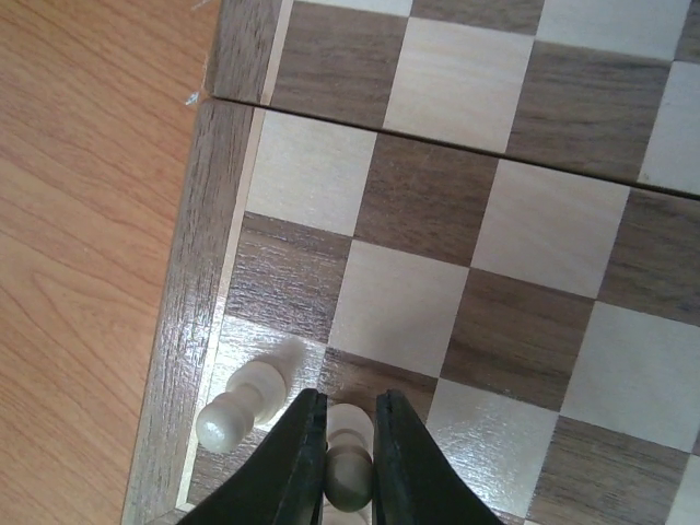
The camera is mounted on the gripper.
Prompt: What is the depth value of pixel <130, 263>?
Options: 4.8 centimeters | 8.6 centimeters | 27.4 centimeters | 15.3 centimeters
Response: 15.3 centimeters

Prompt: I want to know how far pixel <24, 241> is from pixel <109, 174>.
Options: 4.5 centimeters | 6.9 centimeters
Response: 4.5 centimeters

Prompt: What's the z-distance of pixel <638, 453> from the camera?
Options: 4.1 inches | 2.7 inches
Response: 4.1 inches

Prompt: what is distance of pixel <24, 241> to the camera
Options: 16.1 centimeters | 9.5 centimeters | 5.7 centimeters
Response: 16.1 centimeters

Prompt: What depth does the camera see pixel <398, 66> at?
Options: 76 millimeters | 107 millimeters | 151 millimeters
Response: 107 millimeters

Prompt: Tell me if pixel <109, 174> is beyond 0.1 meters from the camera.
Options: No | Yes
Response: Yes

